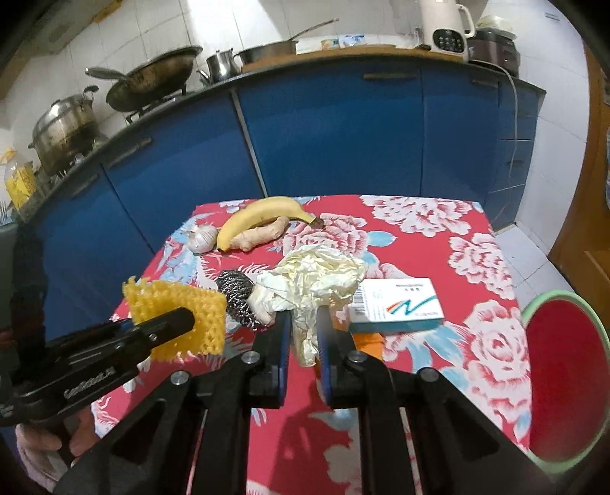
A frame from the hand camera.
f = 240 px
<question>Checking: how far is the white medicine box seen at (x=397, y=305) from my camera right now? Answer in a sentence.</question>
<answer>The estimated depth of the white medicine box seen at (x=397, y=305) from the camera is 19.0 cm.</answer>
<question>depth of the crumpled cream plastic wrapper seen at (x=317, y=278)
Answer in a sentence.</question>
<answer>The distance between the lens and the crumpled cream plastic wrapper seen at (x=317, y=278) is 12.8 cm.</answer>
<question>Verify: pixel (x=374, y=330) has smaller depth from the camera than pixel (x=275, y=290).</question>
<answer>No.</answer>
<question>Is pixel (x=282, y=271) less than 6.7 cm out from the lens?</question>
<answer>No.</answer>
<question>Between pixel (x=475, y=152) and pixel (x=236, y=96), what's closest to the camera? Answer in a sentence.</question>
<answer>Of pixel (x=475, y=152) and pixel (x=236, y=96), the one in front from the camera's view is pixel (x=236, y=96).</answer>
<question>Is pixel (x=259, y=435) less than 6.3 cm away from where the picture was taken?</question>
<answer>No.</answer>
